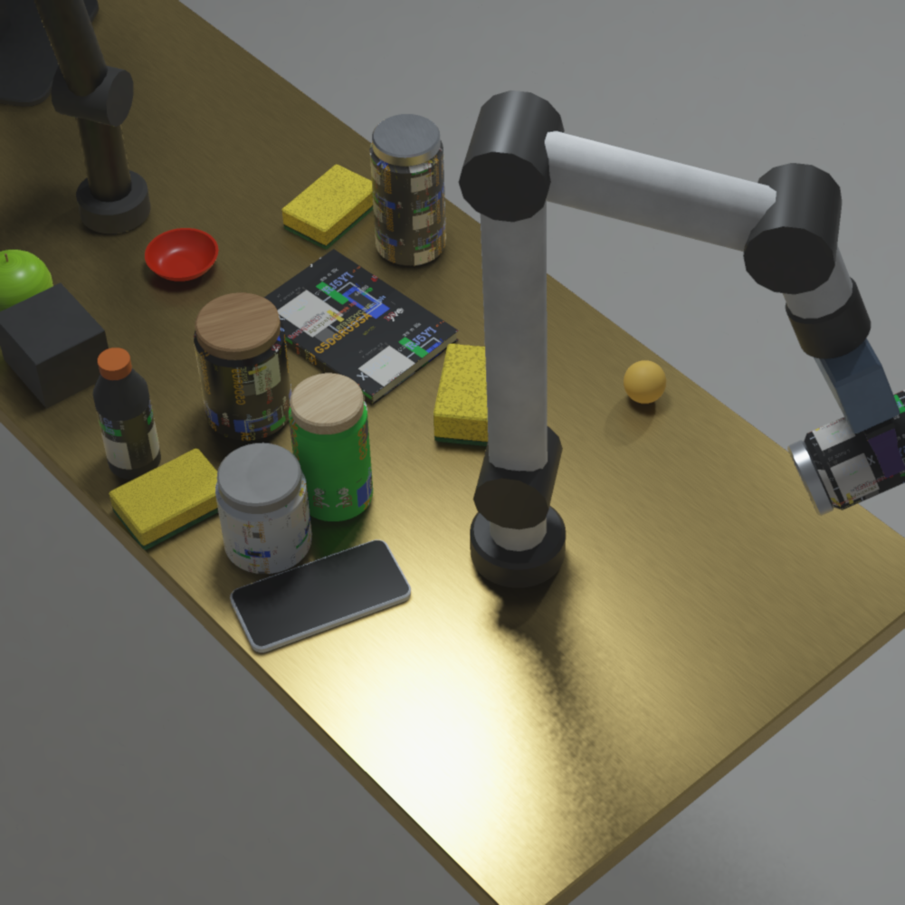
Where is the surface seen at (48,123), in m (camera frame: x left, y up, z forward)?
(0.471, 0.384, 2.310)

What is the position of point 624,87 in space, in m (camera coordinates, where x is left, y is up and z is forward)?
(-0.333, 0.705, 3.822)

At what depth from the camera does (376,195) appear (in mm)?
2079

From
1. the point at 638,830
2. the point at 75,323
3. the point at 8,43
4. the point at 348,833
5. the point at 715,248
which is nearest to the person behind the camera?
the point at 638,830

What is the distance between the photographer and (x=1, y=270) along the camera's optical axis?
80.17 inches

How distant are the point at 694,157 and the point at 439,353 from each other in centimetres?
175.7

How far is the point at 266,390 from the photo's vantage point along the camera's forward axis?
1920mm

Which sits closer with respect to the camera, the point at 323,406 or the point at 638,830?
the point at 638,830

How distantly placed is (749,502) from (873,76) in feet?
7.035

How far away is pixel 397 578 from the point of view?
1.838 metres

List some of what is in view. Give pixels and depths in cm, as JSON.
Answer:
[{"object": "bowl", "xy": [181, 253], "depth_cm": 214.9}, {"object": "jar", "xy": [844, 463], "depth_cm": 163.2}]

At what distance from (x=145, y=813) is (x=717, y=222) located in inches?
61.68

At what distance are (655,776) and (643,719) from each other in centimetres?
6.0

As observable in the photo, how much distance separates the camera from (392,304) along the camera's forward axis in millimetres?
2075

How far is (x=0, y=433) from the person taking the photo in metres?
3.243

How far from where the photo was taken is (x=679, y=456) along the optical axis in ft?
6.377

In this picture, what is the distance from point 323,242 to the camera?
7.043ft

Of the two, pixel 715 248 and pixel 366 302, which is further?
pixel 715 248
